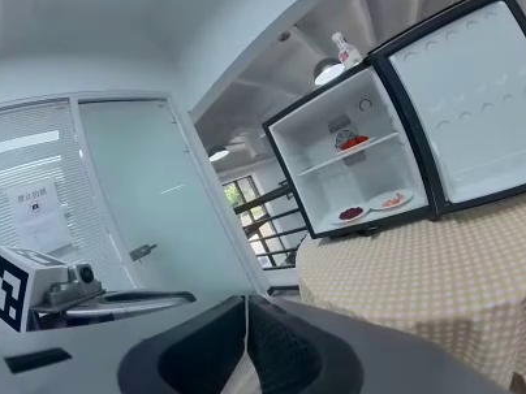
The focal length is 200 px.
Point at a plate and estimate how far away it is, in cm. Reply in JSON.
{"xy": [336, 219], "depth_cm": 67.1}
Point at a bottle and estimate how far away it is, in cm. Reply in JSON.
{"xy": [350, 57], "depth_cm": 55.0}
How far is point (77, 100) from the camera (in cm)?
119.5
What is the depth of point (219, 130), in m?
3.809
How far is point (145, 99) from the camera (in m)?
1.683
